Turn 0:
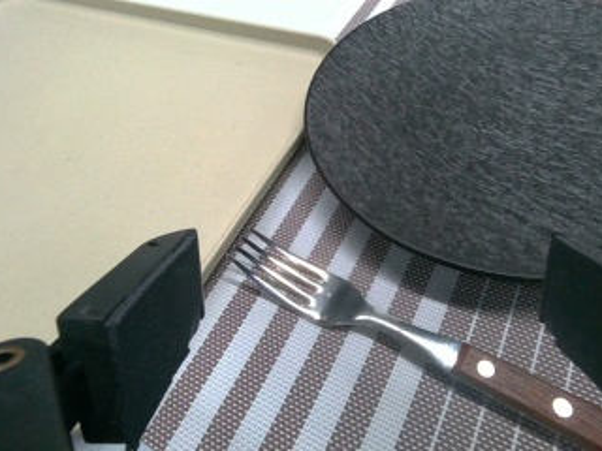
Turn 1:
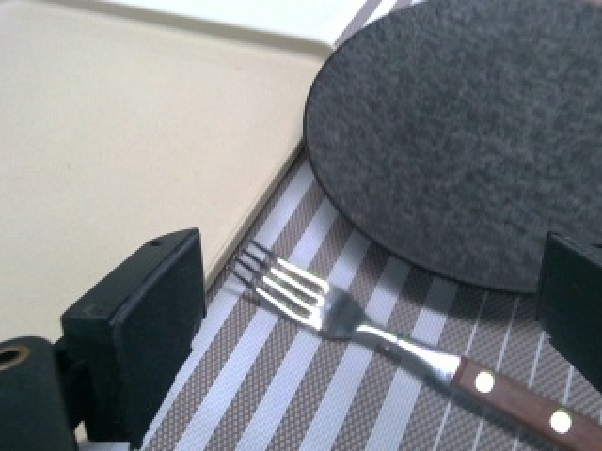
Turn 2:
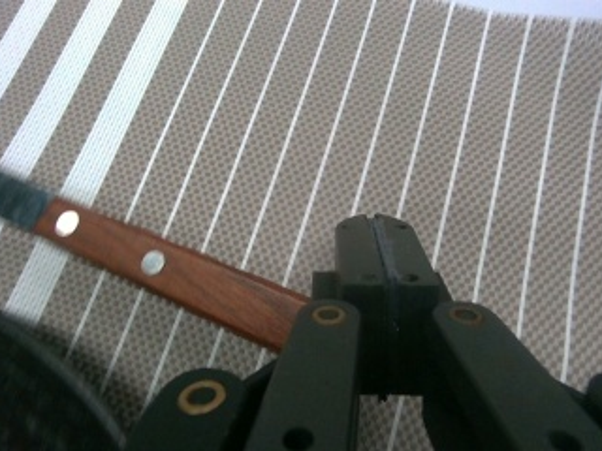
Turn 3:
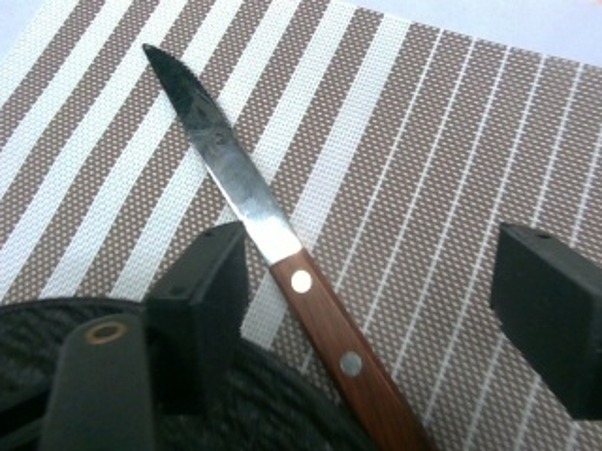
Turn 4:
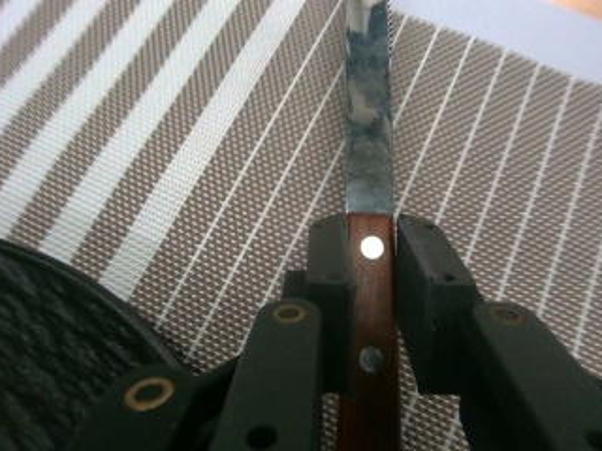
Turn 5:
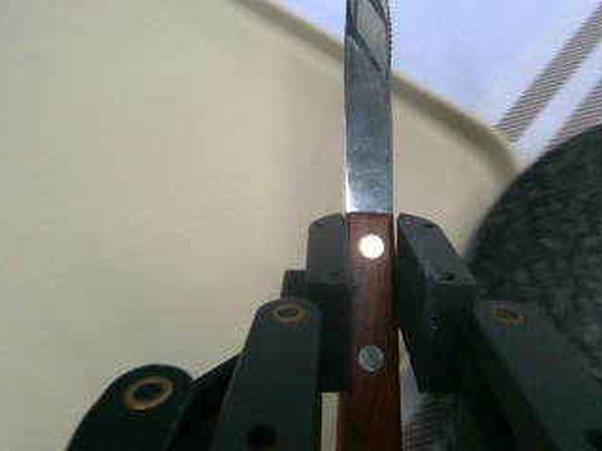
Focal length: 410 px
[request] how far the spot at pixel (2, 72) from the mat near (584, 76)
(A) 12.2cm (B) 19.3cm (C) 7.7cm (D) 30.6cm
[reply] D
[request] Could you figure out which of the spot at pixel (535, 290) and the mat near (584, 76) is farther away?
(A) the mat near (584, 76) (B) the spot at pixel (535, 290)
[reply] A
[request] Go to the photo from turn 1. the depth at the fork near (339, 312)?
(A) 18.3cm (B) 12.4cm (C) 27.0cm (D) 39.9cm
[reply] A
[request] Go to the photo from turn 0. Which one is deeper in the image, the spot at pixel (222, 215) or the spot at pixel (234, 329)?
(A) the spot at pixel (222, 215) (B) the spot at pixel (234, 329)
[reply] A
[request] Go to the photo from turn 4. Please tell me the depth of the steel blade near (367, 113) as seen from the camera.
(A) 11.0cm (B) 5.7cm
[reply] A
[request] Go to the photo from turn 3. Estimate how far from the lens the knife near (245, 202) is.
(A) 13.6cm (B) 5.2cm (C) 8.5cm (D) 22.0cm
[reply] A
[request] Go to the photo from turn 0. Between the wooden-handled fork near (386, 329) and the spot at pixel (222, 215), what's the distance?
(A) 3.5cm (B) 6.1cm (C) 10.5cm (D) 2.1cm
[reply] C
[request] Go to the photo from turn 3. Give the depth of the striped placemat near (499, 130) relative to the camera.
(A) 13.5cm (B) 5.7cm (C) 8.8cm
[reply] A
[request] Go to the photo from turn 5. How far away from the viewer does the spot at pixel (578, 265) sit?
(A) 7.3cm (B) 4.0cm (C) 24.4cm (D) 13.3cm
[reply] D
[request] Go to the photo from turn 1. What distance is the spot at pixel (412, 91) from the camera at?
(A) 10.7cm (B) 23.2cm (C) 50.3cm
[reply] B
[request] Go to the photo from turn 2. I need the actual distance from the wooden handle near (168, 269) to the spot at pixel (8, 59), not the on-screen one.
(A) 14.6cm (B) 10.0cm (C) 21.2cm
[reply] B
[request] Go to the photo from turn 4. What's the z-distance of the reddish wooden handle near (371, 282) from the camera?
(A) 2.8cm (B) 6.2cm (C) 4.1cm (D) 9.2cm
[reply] D
